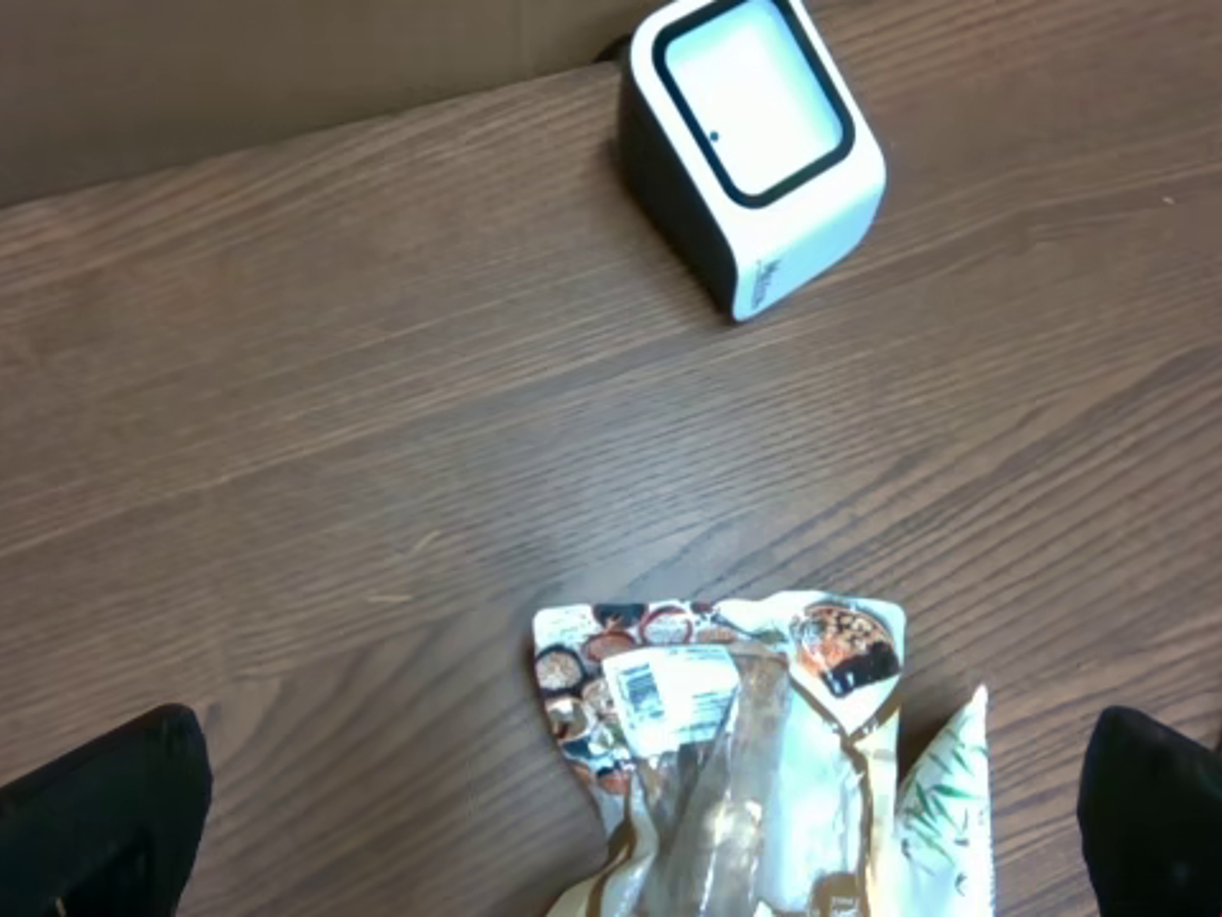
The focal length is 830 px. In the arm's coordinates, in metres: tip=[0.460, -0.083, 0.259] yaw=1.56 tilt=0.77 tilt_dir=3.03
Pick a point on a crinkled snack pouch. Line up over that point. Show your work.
Crinkled snack pouch: pixel (744, 750)
Spot straight below the gripper: (565, 734)
Error right in the picture ~ 0.066 m
Error up in the picture ~ -0.004 m
Picture right, in the arm's axes = (cos(yaw), sin(yaw)) = (cos(1.56), sin(1.56)) = (0.011, 1.000)
Picture up, in the arm's axes = (-sin(yaw), cos(yaw)) = (-1.000, 0.011)
Move = error right * picture right + error up * picture up = 0.066 * (0.011, 1.000) + (-0.004) * (-1.000, 0.011) = (0.005, 0.066) m
Target = tip + move = (0.460, -0.083) + (0.005, 0.066) = (0.465, -0.017) m
Distance to move = sqrt(0.005**2 + 0.066**2) = 0.066 m
Already lined up (within 0.02 m)? 0.066 >= 0.02, so no
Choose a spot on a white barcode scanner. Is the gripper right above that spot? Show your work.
White barcode scanner: pixel (754, 141)
Spot straight below the gripper: (565, 734)
Error right in the picture ~ 0.069 m
Error up in the picture ~ 0.242 m
Picture right, in the arm's axes = (cos(yaw), sin(yaw)) = (cos(1.56), sin(1.56)) = (0.011, 1.000)
Picture up, in the arm's axes = (-sin(yaw), cos(yaw)) = (-1.000, 0.011)
Move = error right * picture right + error up * picture up = 0.069 * (0.011, 1.000) + 0.242 * (-1.000, 0.011) = (-0.241, 0.072) m
Target = tip + move = (0.460, -0.083) + (-0.241, 0.072) = (0.219, -0.011) m
Distance to move = sqrt((-0.241)**2 + 0.072**2) = 0.252 m
Lined up (within 0.02 m)? 0.252 >= 0.02, so no
